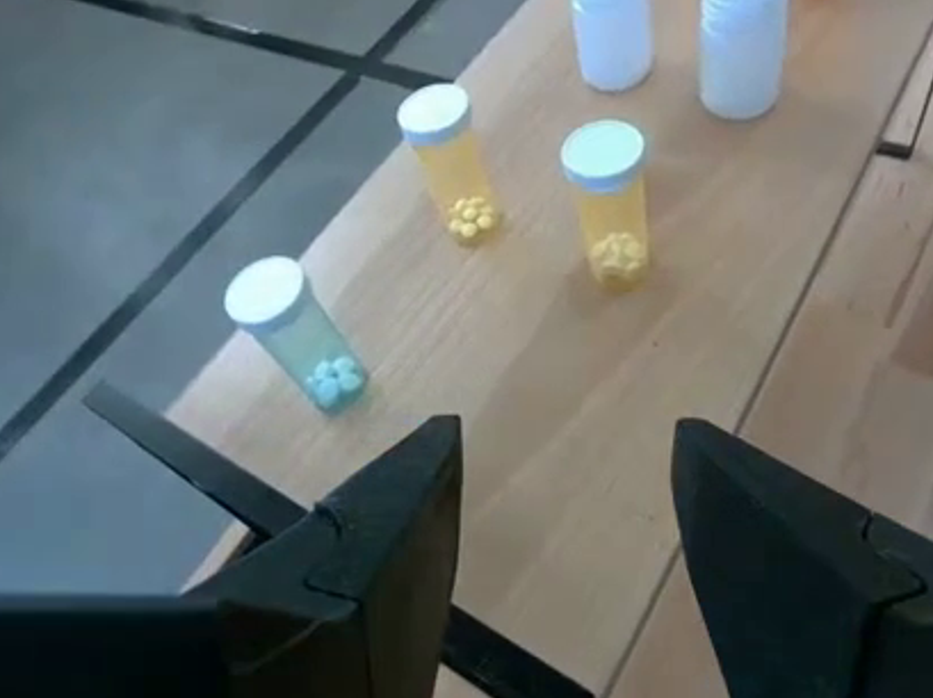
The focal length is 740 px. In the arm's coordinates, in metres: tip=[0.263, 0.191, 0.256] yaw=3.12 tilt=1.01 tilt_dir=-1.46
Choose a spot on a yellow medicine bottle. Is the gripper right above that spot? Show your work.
Yellow medicine bottle: pixel (434, 115)
Going straight down, the gripper lands at: (646, 656)
Offset right in the image: about -0.053 m
Offset up in the image: about 0.169 m
Image right, in the arm's axes = (cos(yaw), sin(yaw)) = (cos(3.12), sin(3.12)) = (-1.000, 0.022)
Image up, in the arm's axes = (-sin(yaw), cos(yaw)) = (-0.022, -1.000)
Move = offset right * image right + offset up * image up = -0.053 * (-1.000, 0.022) + 0.169 * (-0.022, -1.000) = (0.049, -0.170) m
Target = tip + move = (0.263, 0.191) + (0.049, -0.170) = (0.312, 0.021) m
Distance to move = sqrt(0.049^2 + (-0.170)^2) = 0.177 m
Lined up (within 0.02 m)? 0.177 >= 0.02, so no
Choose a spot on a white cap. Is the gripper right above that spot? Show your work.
White cap: pixel (603, 151)
Going straight down, the gripper lands at: (646, 656)
Offset right in the image: about 0.006 m, ignoring height (the point only appears left of the landing spot because of the viewpoint)
Offset up in the image: about 0.135 m
Image right, in the arm's axes = (cos(yaw), sin(yaw)) = (cos(3.12), sin(3.12)) = (-1.000, 0.022)
Image up, in the arm's axes = (-sin(yaw), cos(yaw)) = (-0.022, -1.000)
Move = offset right * image right + offset up * image up = 0.006 * (-1.000, 0.022) + 0.135 * (-0.022, -1.000) = (-0.009, -0.135) m
Target = tip + move = (0.263, 0.191) + (-0.009, -0.135) = (0.254, 0.056) m
Distance to move = sqrt((-0.009)^2 + (-0.135)^2) = 0.135 m
Lined up (within 0.02 m)? 0.135 >= 0.02, so no
